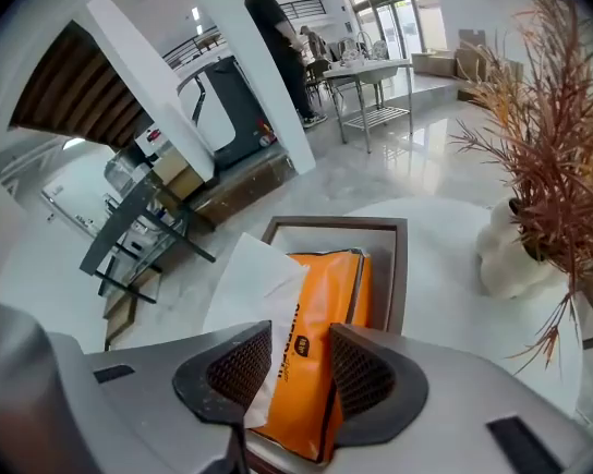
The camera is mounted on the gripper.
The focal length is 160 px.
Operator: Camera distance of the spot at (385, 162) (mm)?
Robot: I'd estimate 1325mm.
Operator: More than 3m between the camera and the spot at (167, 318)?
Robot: no
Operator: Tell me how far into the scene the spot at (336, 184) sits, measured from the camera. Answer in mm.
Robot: Around 1381mm.
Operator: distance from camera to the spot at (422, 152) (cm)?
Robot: 124.9cm from the camera.
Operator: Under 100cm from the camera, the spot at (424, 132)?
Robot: no
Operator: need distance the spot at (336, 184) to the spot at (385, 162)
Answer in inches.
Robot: Close to 20.2in.
